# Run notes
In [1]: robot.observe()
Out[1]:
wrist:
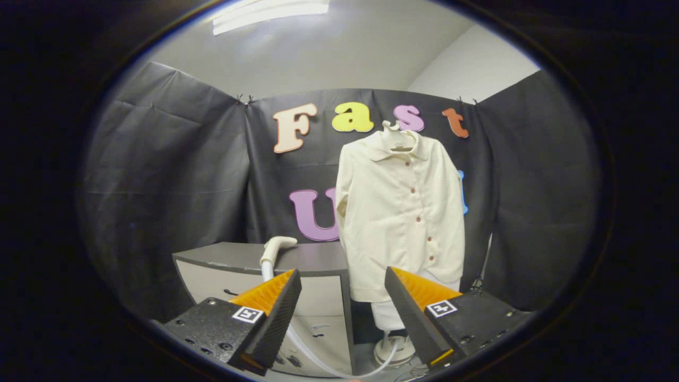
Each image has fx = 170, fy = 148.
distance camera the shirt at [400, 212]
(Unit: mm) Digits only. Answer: 499
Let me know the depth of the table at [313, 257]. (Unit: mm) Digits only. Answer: 439
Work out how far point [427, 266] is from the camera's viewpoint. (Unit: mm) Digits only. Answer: 470
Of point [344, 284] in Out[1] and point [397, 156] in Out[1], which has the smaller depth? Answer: point [344, 284] in Out[1]
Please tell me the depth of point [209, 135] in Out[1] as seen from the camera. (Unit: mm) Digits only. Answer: 620
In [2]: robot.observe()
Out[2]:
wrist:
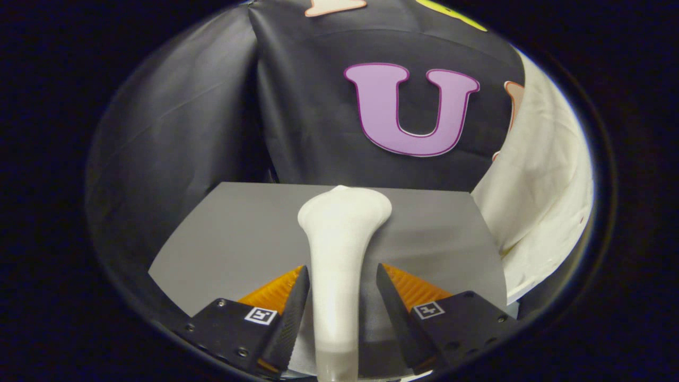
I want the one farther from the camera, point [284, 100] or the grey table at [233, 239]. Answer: point [284, 100]
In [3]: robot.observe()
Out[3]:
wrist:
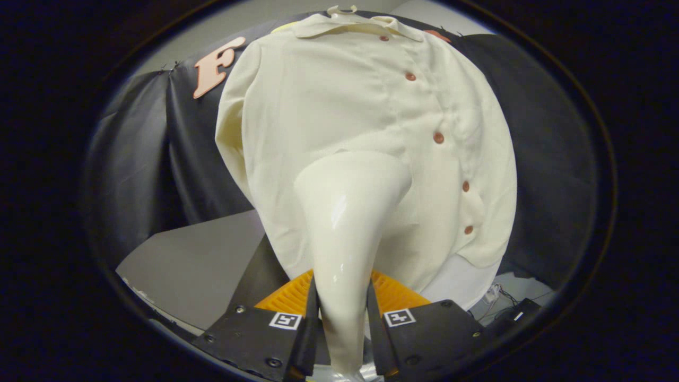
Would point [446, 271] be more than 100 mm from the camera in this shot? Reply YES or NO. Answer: YES.
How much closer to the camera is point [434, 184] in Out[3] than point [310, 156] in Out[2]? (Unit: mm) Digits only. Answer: 333
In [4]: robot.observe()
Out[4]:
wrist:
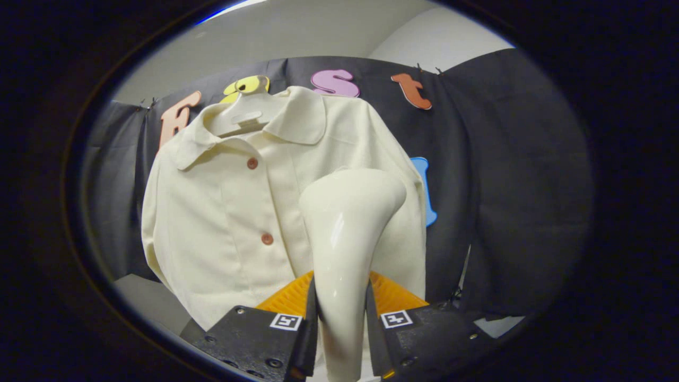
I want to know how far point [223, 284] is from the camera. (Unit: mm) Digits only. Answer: 143
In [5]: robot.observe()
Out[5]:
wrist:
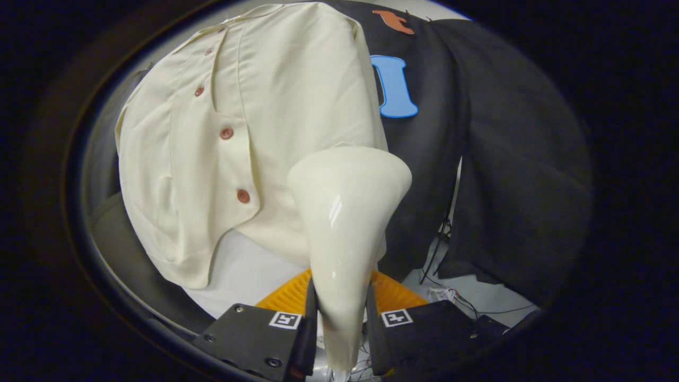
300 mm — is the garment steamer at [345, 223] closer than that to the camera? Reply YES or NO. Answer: YES.
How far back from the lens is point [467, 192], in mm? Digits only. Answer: 680
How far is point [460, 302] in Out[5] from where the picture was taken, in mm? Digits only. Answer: 688
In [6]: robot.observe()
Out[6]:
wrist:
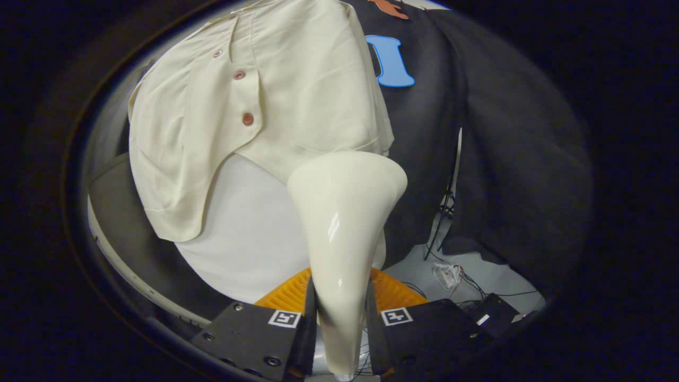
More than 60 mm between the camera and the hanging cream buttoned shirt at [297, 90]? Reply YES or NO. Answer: YES.
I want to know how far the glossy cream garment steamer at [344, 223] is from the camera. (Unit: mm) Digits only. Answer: 108
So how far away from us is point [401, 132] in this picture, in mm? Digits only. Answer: 537
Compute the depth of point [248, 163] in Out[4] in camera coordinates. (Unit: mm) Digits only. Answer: 170
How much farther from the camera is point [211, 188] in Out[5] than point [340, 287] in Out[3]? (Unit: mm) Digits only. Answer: 41
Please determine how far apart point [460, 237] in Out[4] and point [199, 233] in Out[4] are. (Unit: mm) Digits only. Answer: 824
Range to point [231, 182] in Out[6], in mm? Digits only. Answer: 170
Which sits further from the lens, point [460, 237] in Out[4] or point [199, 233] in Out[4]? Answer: point [460, 237] in Out[4]
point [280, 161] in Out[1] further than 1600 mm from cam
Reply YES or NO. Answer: NO.
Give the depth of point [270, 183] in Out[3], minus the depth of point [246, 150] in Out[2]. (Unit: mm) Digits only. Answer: -210
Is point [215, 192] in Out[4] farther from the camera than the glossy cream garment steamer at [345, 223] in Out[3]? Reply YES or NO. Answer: YES.
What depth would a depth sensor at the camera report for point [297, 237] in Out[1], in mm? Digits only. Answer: 867
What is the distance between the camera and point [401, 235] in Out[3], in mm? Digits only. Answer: 190
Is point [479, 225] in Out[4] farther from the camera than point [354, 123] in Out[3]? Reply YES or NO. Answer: YES.
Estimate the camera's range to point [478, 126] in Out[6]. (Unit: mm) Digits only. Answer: 510
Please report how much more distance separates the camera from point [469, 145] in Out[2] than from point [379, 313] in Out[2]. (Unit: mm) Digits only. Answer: 249
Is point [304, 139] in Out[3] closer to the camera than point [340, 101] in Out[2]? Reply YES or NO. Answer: YES.
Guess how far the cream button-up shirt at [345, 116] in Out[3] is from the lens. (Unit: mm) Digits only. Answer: 162
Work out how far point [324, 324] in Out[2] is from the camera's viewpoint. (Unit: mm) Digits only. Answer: 95
